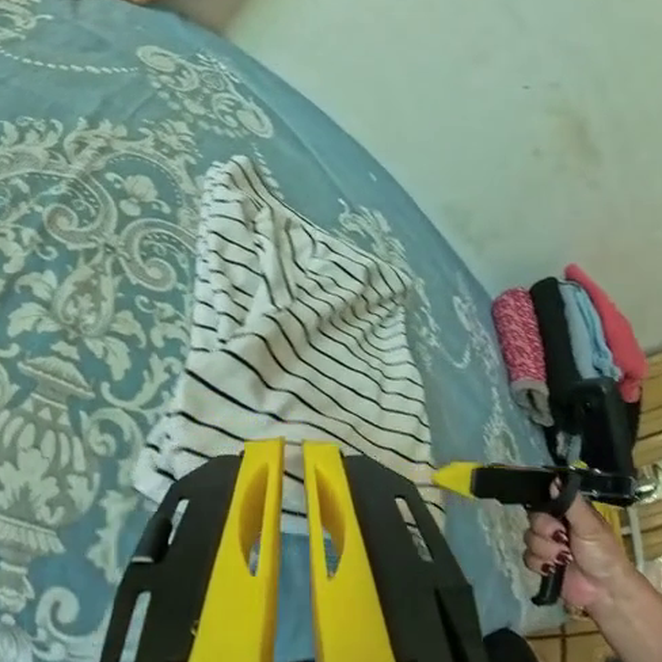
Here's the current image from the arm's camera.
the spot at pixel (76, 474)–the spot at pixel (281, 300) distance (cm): 27.4
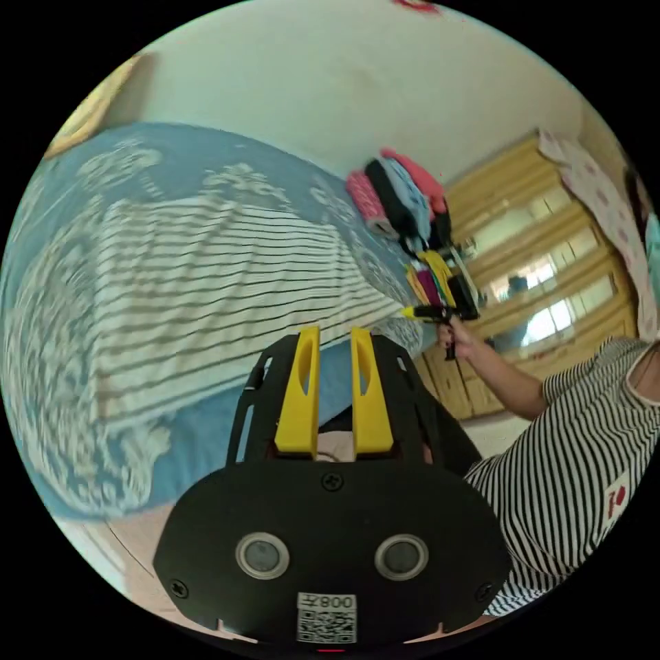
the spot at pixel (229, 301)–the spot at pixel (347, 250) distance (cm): 47.9
